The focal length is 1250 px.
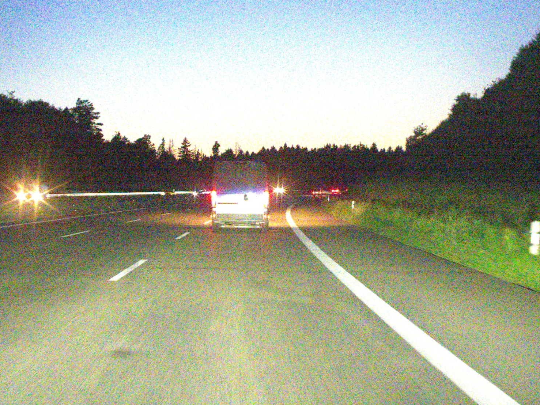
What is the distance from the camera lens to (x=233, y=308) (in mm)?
16521

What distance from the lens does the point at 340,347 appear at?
41.3 ft

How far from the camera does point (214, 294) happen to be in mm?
18789

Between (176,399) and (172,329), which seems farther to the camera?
(172,329)

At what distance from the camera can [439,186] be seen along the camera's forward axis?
67175 mm

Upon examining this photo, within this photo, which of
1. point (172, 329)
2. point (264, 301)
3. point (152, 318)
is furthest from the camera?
point (264, 301)

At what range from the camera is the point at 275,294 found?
18952 mm

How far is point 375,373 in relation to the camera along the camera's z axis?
35.4 ft

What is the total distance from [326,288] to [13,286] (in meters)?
4.97

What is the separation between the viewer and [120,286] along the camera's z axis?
1995cm

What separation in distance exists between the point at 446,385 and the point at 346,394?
990mm

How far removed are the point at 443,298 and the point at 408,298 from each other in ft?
1.74

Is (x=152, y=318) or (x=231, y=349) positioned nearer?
(x=231, y=349)

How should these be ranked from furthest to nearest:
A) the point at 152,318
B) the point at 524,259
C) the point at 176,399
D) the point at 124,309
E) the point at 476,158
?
the point at 476,158
the point at 524,259
the point at 124,309
the point at 152,318
the point at 176,399

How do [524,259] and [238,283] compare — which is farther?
[524,259]

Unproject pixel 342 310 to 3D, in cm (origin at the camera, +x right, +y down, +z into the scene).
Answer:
(96, 142, 1653)

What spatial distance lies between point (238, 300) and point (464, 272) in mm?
8684

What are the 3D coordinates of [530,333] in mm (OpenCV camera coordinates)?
(2924, 1461, 14103)

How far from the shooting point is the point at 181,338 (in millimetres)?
13120

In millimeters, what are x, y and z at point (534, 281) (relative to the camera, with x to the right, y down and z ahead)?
(4508, 1343, 21445)

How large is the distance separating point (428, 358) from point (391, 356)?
370 millimetres

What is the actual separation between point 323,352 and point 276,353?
0.46 metres

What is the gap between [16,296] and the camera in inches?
702
